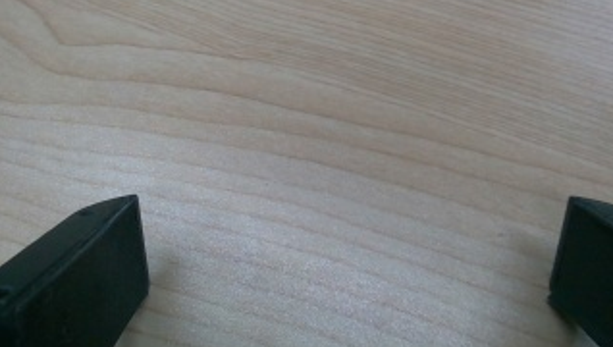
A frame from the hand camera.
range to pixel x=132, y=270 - 7.8cm
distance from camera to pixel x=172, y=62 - 12.8cm
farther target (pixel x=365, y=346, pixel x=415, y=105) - Pixel x=415, y=105
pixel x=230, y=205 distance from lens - 10.5cm
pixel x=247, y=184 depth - 10.8cm
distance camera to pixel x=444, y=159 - 11.1cm
